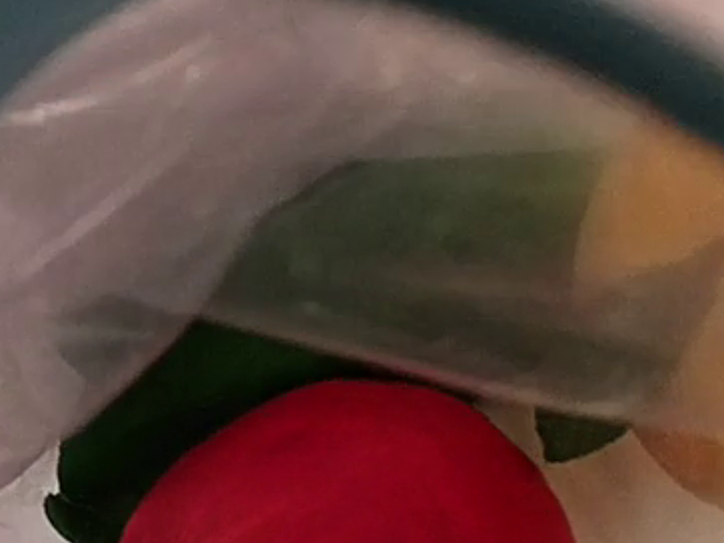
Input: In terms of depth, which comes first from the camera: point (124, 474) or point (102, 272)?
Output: Point (124, 474)
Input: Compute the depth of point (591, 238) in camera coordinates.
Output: ~203 mm
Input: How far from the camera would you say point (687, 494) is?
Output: ~176 mm
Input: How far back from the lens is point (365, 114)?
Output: ~229 mm
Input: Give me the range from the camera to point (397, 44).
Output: ~236 mm
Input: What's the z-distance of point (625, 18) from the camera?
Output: ~225 mm
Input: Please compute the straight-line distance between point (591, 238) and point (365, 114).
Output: ~85 mm
